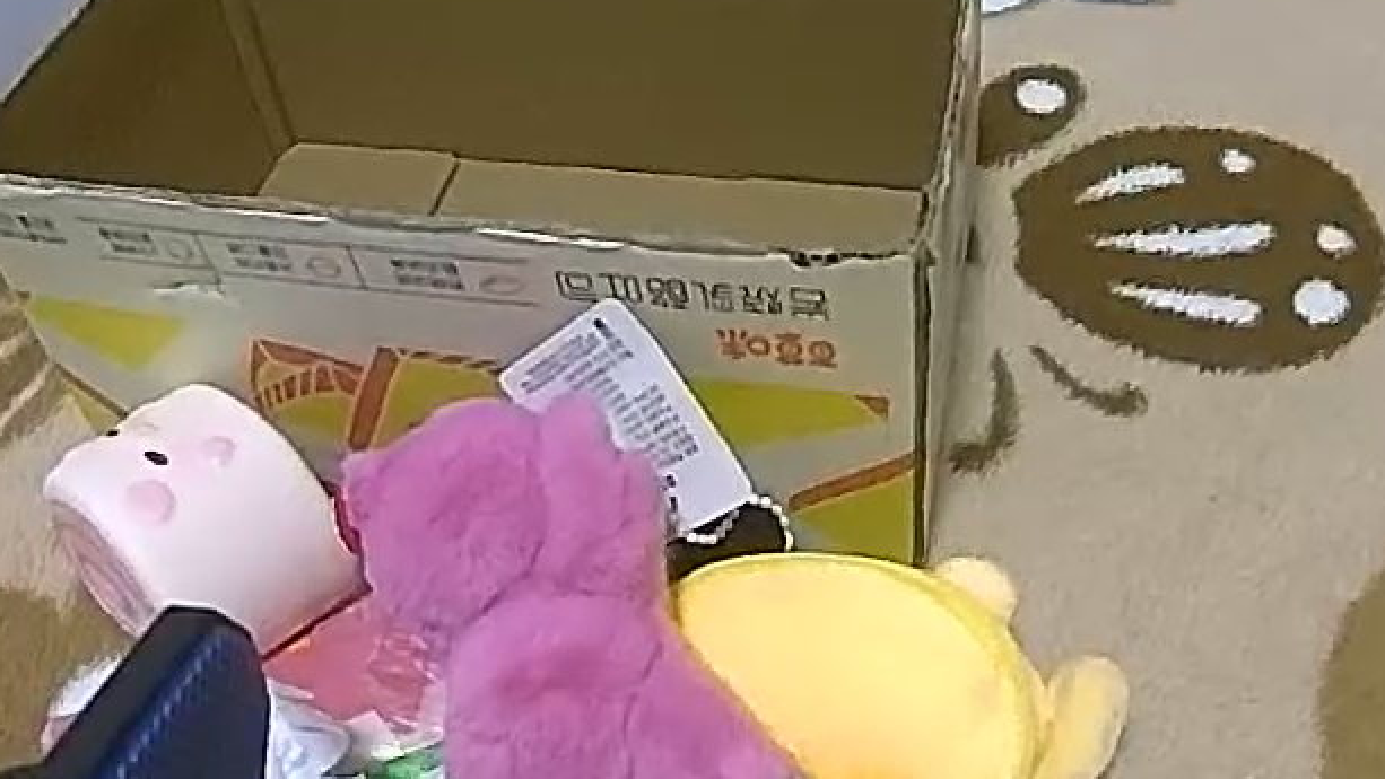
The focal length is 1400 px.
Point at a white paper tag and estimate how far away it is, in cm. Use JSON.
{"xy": [602, 355], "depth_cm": 28.5}
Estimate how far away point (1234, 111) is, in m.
0.473
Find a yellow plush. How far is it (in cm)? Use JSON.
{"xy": [889, 680], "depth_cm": 25.8}
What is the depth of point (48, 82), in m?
0.328
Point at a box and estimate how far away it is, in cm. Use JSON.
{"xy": [337, 141], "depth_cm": 46.4}
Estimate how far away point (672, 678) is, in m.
0.243
